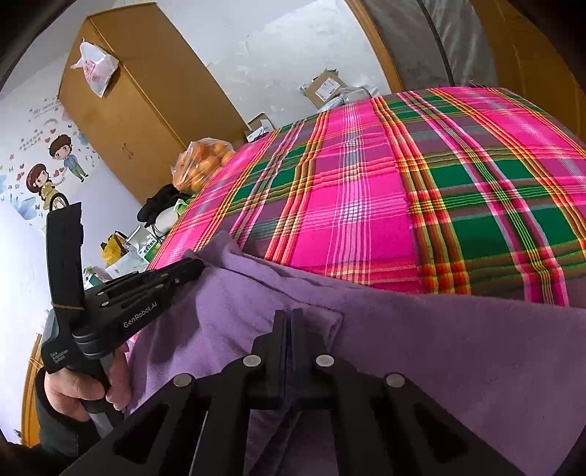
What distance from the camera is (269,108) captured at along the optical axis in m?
1.199

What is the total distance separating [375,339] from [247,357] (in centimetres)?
6.2

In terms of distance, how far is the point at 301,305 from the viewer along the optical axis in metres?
0.131

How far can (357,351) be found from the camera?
0.336 feet

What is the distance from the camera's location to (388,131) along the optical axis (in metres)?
0.256

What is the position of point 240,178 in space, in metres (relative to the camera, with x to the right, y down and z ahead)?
(-0.092, -0.145, 0.391)

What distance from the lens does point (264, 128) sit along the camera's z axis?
1215 mm

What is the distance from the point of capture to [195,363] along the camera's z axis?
0.473 ft

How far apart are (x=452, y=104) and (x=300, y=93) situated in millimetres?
1104

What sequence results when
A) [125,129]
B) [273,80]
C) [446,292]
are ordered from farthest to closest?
[273,80]
[125,129]
[446,292]

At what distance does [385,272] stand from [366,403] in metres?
0.094

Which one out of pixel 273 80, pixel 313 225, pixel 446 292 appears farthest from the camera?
pixel 273 80

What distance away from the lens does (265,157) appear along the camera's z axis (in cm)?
41.0

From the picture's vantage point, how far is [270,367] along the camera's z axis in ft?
0.258

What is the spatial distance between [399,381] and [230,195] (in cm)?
35.4

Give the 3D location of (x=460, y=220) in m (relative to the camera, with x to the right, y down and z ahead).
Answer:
(0.121, -0.027, 0.126)

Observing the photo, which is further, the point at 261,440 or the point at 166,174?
the point at 166,174

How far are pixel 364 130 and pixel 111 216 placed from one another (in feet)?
5.584

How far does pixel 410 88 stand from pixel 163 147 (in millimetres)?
1498

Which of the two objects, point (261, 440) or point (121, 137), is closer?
point (261, 440)

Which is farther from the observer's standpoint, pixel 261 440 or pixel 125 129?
pixel 125 129

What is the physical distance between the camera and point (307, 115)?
45.99 inches

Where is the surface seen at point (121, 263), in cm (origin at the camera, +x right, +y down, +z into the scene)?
(-100.2, 3.2, 105.9)
